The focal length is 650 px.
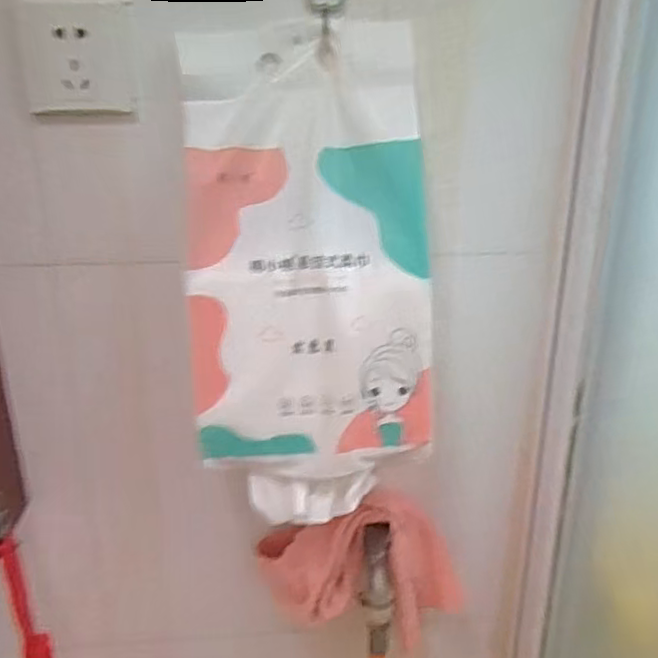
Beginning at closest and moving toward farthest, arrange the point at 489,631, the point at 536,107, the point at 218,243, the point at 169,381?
the point at 218,243 → the point at 536,107 → the point at 169,381 → the point at 489,631

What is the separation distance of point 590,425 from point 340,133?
1.176 ft

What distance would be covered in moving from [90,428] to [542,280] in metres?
0.464

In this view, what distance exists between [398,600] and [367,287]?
35.6cm

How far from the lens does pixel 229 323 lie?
1.741ft

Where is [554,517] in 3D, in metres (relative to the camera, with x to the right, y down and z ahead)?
(0.234, 0.195, 0.676)

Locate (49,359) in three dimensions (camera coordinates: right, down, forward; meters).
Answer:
(-0.267, 0.029, 0.622)

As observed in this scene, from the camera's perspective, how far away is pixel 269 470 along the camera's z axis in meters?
0.564

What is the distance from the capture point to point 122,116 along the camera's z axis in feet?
1.817

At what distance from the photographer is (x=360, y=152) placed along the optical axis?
54.3 cm

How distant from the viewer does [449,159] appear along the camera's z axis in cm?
59.8

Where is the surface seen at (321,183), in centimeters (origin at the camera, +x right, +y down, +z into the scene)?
(-0.6, -12.0, 53.7)

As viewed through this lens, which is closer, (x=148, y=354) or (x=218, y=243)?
(x=218, y=243)

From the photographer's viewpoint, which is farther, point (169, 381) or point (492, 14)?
point (169, 381)

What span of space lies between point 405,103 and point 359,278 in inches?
6.02

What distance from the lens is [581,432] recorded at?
0.631 metres

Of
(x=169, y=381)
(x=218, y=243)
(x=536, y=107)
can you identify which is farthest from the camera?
(x=169, y=381)

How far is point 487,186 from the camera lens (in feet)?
1.983

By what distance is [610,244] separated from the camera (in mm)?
565

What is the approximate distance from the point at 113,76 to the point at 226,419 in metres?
0.299

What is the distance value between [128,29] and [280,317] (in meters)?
0.260

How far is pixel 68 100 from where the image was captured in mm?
537

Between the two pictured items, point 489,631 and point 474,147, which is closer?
point 474,147
